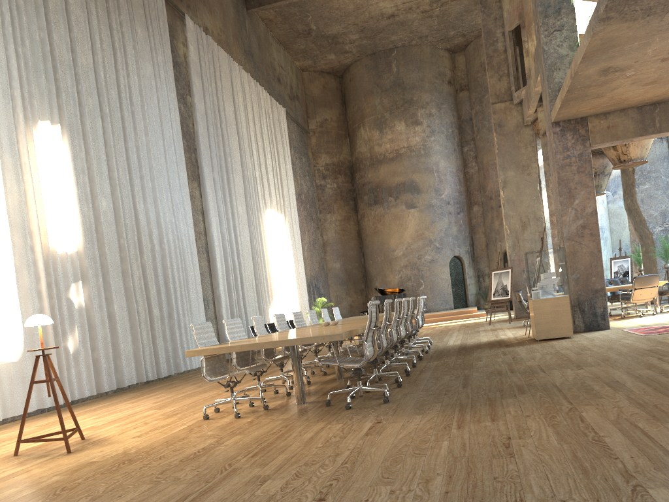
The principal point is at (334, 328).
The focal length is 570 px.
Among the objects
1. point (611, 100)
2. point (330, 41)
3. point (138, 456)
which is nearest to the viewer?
point (138, 456)

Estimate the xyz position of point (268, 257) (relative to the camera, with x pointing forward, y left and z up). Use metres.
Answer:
(18.04, 2.06, 2.22)

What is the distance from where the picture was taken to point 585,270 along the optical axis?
1045 centimetres

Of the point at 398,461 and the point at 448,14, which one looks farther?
the point at 448,14

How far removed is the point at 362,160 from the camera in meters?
25.4

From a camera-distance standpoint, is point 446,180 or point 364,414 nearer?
point 364,414

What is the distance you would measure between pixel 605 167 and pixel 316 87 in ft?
43.1

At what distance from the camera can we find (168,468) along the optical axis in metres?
4.13

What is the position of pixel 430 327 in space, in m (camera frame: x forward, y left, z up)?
(18.60, -3.12, 0.03)

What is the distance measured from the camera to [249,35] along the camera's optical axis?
19168mm

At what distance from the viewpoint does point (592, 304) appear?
10.5 metres

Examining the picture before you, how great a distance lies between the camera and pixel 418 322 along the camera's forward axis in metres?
10.9

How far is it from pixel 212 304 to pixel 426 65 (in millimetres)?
16120

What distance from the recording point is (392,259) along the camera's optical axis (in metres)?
24.9

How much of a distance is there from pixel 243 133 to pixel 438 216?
1029 cm

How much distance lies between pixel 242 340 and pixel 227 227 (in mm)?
9220

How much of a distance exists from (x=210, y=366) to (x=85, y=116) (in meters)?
6.27

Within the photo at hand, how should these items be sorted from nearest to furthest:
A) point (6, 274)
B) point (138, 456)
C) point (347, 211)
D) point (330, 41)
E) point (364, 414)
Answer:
point (138, 456) < point (364, 414) < point (6, 274) < point (330, 41) < point (347, 211)

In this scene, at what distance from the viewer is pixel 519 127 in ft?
56.0

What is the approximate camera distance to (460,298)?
25008 mm

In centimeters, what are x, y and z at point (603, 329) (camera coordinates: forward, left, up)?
(1044, -489, -2)

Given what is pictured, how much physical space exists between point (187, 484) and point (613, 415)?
2951 millimetres
